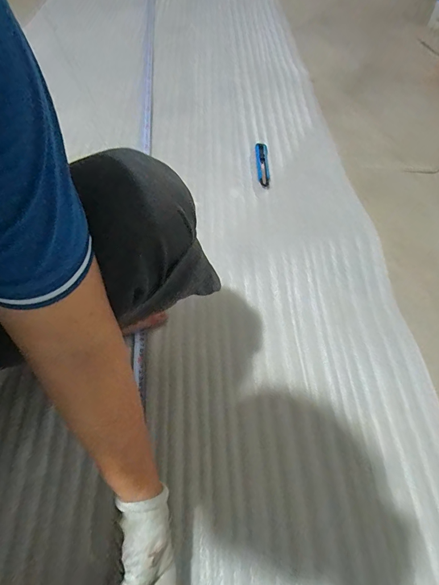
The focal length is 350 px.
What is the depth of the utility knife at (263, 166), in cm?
84.7
